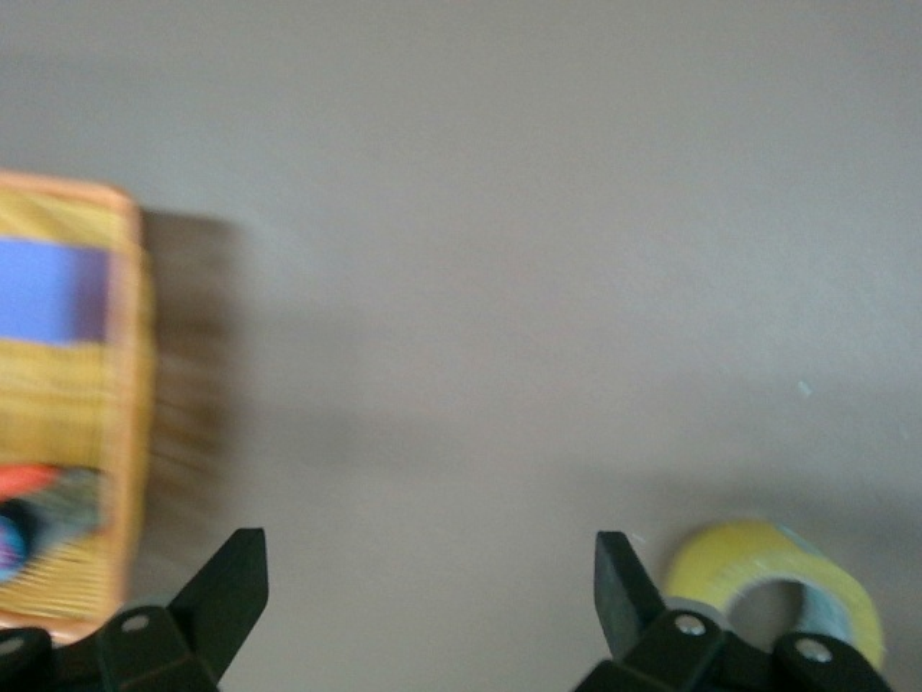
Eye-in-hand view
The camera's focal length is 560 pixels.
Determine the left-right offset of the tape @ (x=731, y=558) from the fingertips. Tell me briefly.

Best guess: 169 mm right.

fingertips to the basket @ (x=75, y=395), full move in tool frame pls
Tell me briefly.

265 mm left, 12 mm up and 227 mm forward from the fingertips.

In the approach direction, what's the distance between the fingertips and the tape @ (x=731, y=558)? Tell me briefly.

Roughly 161 mm ahead of the tips.

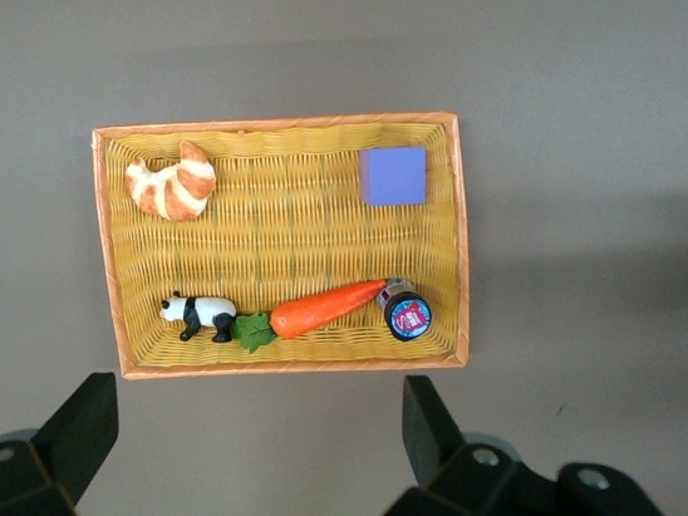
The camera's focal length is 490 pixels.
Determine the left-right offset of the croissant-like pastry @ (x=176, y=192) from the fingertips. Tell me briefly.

Best guess: 116 mm left.

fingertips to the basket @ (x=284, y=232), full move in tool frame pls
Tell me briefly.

2 mm right, 9 mm up and 428 mm forward from the fingertips.

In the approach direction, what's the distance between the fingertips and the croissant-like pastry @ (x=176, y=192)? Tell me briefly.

Roughly 380 mm ahead of the tips.

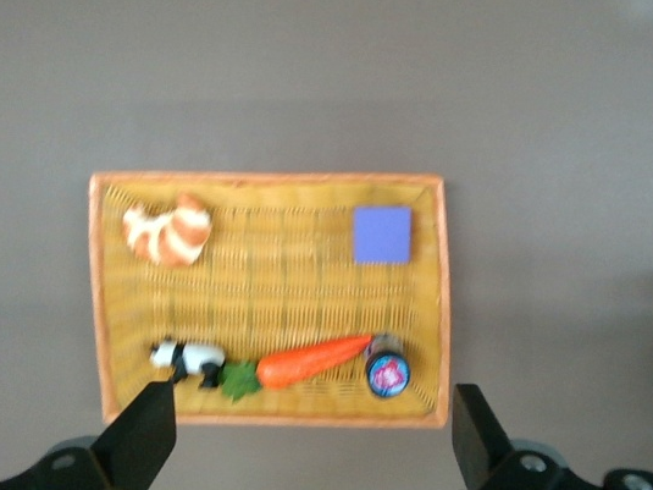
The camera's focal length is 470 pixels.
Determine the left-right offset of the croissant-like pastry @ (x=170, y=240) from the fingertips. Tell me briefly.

Best guess: 186 mm left.

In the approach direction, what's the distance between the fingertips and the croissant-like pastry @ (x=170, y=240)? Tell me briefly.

Roughly 374 mm ahead of the tips.

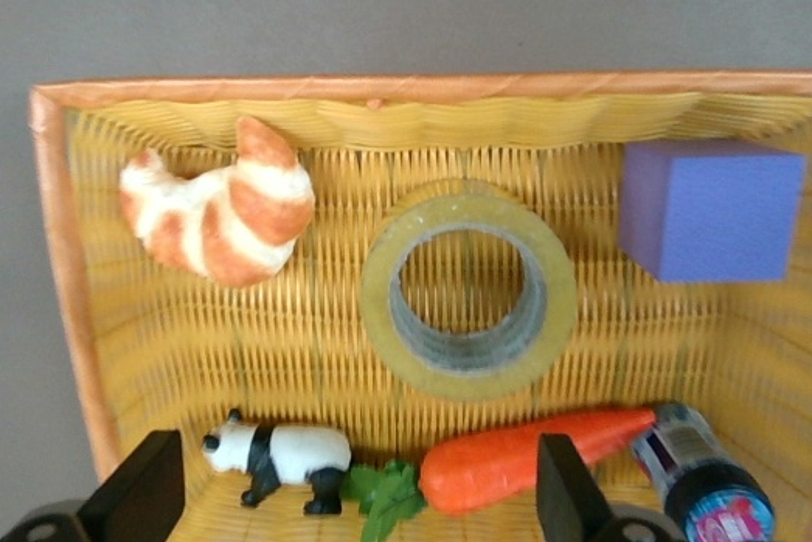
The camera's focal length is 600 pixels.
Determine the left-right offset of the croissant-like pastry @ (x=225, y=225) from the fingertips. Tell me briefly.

Best guess: 76 mm left.

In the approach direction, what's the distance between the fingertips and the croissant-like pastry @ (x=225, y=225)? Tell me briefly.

Roughly 142 mm ahead of the tips.

